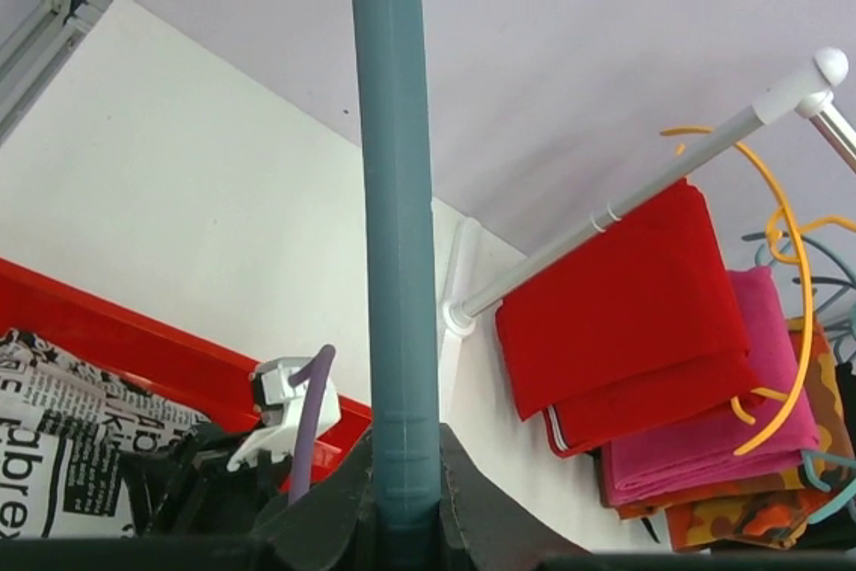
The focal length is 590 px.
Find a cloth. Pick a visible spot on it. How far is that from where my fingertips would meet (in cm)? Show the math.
Where the fingertips would meet: at (410, 439), depth: about 14.9 cm
Cloth: at (625, 339), depth: about 65.6 cm
Forward = object depth - fingertip depth = 65.6 - 14.9 = 50.7 cm
Right of the fingertips: about 24.3 cm
Down from the fingertips: about -4.6 cm
Straight-line distance = sqrt(forward^2 + right^2 + down^2) = sqrt(50.7^2 + 24.3^2 + (-4.6)^2) = 56.4 cm
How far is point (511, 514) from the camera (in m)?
0.087
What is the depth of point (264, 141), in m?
0.732
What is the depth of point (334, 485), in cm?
10.1
